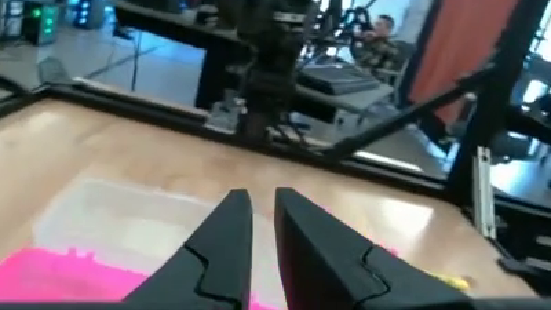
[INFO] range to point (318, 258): 77 millimeters
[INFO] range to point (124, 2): 1211 millimeters
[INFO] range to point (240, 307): 62 millimeters
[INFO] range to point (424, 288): 65 millimeters
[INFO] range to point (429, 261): 572 millimeters
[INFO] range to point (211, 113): 825 millimeters
